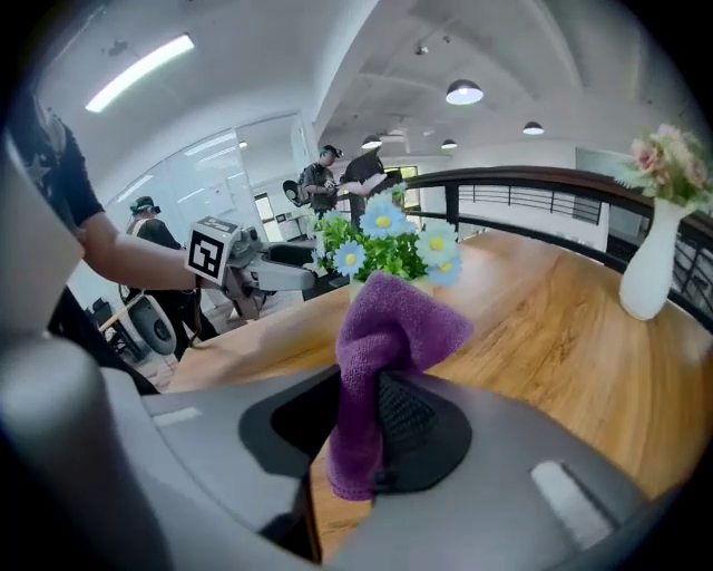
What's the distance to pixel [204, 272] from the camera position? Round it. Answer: 0.17 metres
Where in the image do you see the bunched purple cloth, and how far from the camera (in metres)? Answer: [386, 336], 0.10 metres
